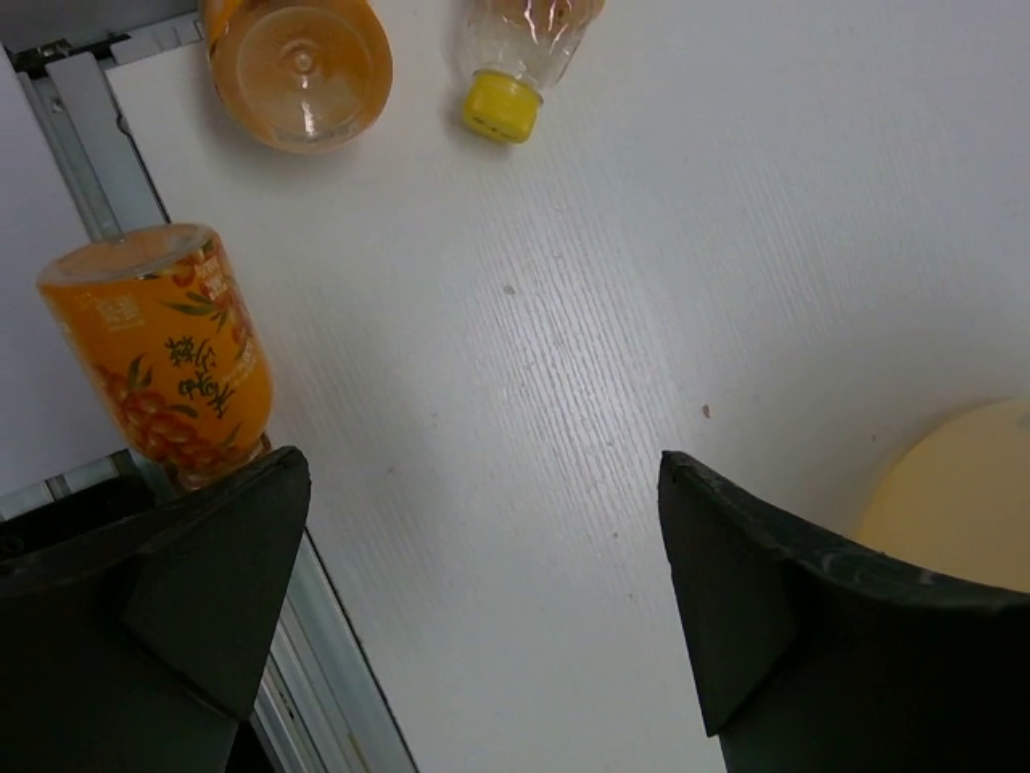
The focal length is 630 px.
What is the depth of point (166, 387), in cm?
22.4
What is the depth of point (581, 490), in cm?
32.0
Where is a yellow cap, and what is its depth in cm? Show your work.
Location: (502, 105)
Opposite edges: (467, 97), (534, 119)
Span in pixels = sqrt((534 - 467)**2 + (119 - 97)**2) = 71 px
Real span ~ 3.1 cm
Depth = focal length * real span / span in pixels = 630 * 3.1 / 71 = 27.5 cm
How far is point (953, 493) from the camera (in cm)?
29.5
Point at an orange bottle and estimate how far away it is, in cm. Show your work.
Location: (301, 68)
Opposite edges: (213, 76), (391, 76)
Span in pixels = 391 - 213 = 178 px
Real span ~ 6.3 cm
Depth = focal length * real span / span in pixels = 630 * 6.3 / 178 = 22.3 cm
